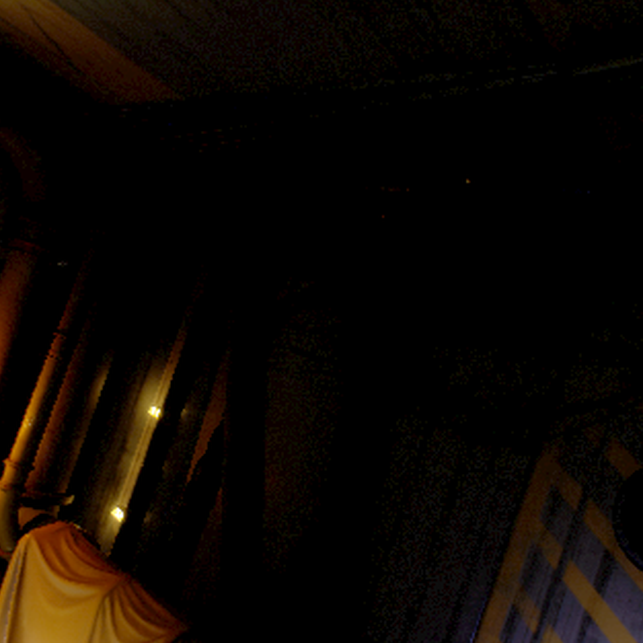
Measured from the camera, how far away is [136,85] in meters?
6.83

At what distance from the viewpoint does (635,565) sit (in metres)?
4.54

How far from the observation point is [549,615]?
4.78 meters

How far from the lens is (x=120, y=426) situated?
863 centimetres

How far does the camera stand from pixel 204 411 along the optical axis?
25.3 ft

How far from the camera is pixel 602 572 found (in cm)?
467

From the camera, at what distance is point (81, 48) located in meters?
6.39

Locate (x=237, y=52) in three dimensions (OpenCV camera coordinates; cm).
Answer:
(-70, -212, 545)

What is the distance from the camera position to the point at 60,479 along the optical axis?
7.68m

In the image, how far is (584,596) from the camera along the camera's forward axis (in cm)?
469

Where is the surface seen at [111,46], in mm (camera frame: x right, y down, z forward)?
(-1936, -2466, 6118)
